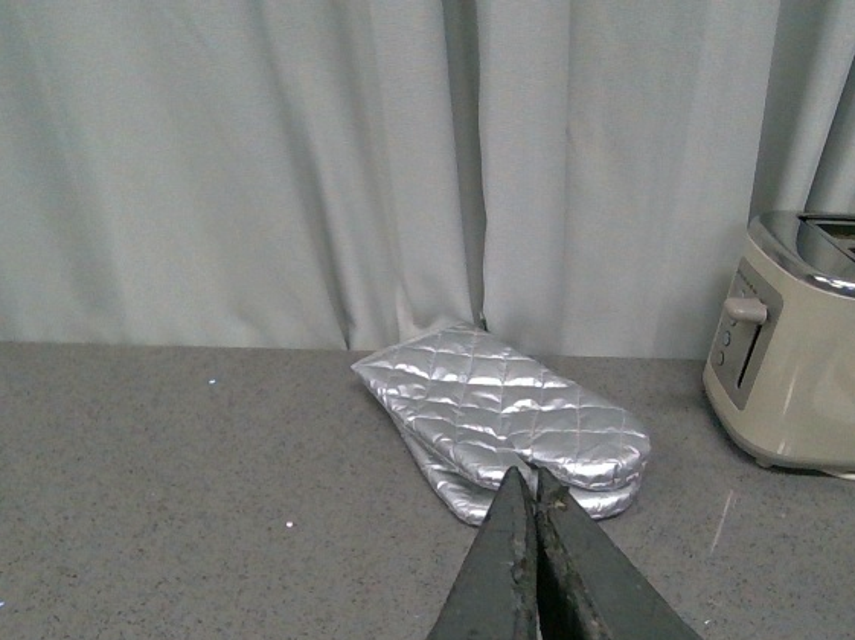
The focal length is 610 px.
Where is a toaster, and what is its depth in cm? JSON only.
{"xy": [825, 377], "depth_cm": 46.6}
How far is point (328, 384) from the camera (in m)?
0.634
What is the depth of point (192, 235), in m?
0.620
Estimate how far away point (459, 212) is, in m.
0.594
